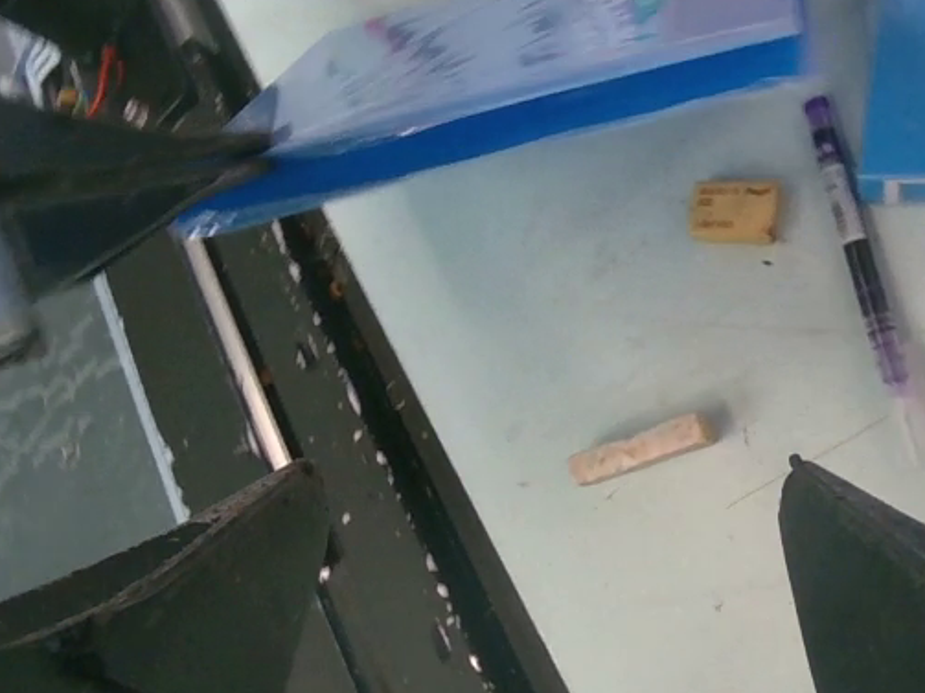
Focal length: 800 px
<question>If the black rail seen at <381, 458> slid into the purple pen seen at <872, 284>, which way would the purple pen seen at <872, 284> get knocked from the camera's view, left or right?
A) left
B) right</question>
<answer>B</answer>
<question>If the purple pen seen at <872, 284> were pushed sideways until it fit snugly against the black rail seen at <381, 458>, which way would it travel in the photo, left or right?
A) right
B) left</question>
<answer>B</answer>
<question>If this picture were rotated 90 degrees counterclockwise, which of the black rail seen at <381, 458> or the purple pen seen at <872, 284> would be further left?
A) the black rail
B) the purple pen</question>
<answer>B</answer>
